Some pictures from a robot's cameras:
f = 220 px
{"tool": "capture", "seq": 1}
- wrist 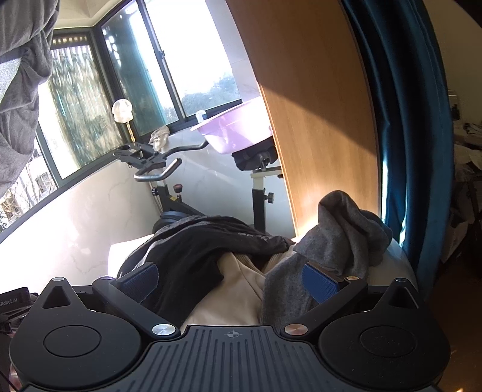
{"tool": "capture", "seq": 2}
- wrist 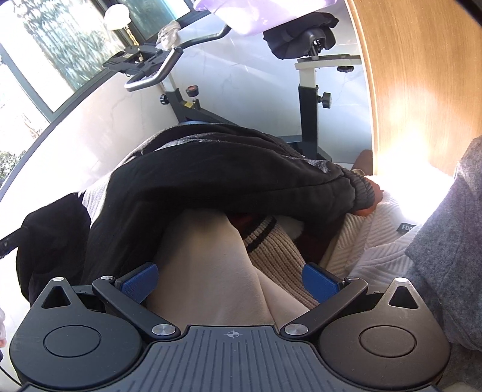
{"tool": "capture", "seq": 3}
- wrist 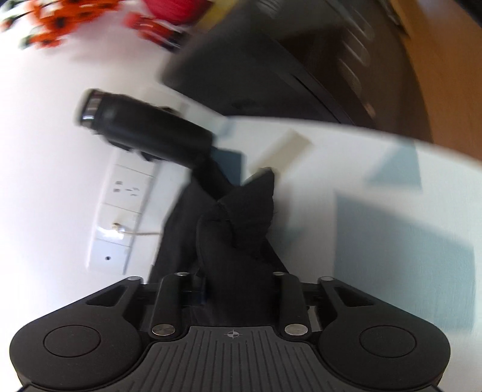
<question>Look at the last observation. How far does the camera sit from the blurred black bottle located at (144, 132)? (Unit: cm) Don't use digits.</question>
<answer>Thirty-four centimetres.</answer>
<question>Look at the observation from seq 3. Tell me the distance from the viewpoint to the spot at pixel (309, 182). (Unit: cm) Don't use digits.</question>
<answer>Twenty-one centimetres.</answer>
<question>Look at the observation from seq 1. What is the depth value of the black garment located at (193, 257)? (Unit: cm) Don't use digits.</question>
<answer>Forty-six centimetres.</answer>
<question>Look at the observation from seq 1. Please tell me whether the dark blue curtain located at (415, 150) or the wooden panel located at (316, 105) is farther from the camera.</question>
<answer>The wooden panel.</answer>
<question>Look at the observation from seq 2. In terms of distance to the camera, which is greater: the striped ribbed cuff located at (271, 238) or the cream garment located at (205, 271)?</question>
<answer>The striped ribbed cuff.</answer>
